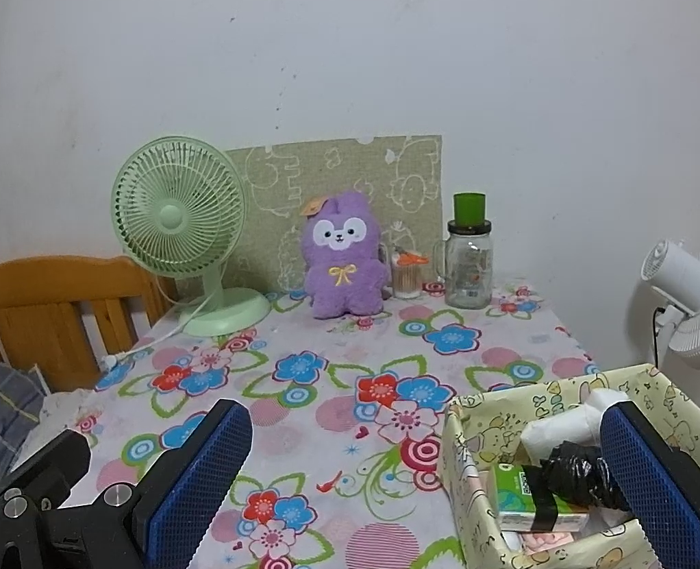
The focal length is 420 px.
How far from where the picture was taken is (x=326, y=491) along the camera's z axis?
0.352 m

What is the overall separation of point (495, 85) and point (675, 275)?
493mm

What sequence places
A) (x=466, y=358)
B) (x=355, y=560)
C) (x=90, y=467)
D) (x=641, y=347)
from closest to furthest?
(x=355, y=560) < (x=90, y=467) < (x=466, y=358) < (x=641, y=347)

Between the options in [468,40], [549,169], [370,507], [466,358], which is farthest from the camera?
[549,169]

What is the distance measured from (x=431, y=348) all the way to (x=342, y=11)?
604 mm

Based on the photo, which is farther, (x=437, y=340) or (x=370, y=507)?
(x=437, y=340)

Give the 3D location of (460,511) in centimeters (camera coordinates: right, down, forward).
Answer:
(7.0, 15.6, 25.2)

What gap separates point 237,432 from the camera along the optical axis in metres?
0.105

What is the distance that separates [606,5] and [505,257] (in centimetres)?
57.8

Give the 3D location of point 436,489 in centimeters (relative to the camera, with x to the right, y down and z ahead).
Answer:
(7.1, 18.2, 33.8)

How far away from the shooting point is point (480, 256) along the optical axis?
65.1cm

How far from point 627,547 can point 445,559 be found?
0.148 m

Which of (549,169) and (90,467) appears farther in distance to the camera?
(549,169)

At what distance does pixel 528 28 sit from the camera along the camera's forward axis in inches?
24.85

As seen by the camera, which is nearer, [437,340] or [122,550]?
[122,550]

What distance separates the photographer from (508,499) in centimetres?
25.6

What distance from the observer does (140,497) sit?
72mm

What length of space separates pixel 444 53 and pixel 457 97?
0.285 ft

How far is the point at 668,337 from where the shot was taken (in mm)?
664

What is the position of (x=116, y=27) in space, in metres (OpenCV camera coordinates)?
(-0.519, -0.524, 0.666)

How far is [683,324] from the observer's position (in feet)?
2.104

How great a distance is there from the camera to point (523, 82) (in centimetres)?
67.1

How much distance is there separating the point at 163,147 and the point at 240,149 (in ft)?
0.743
